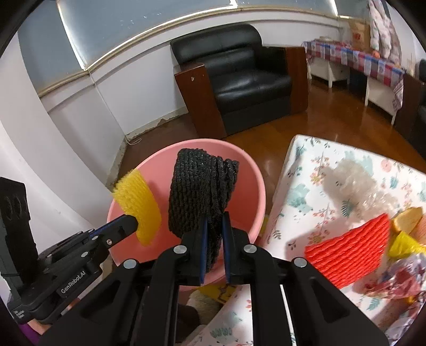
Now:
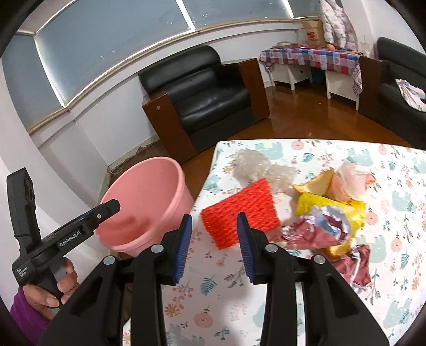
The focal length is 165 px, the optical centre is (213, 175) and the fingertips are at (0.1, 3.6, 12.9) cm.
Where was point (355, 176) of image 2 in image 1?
out of view
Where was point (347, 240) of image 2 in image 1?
out of view
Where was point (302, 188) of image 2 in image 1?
[395, 223]
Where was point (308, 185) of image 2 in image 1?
[397, 219]
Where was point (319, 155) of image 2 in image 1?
[402, 183]
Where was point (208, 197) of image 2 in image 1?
[296, 219]
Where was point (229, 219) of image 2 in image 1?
[345, 265]
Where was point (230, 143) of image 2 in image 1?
[314, 141]
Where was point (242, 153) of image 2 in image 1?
[347, 166]
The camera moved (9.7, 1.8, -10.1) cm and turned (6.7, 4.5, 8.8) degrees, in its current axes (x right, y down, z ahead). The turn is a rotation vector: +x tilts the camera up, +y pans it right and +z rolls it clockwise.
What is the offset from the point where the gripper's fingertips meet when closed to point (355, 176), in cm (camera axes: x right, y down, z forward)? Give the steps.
Match in image 1: out of view, so can't triangulate
Depth ≈ 13.6 cm
Right of the camera ≈ 16.2 cm
Down from the camera ≈ 0.2 cm
From the fingertips = (right, down, depth) − fingertips = (16.2, 0.2, 13.6) − (0.1, 3.6, 12.9) = (16.1, -3.4, 0.7) cm
Between the fingers? no
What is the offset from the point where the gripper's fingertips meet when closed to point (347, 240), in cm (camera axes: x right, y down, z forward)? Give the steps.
Match in image 1: out of view, so can't triangulate
Depth ≈ 11.6 cm
Right of the camera ≈ 13.7 cm
Down from the camera ≈ 6.7 cm
From the fingertips = (right, down, depth) − fingertips = (13.7, 6.7, 11.6) − (0.1, 3.6, 12.9) = (13.6, 3.1, -1.3) cm
Between the fingers? no
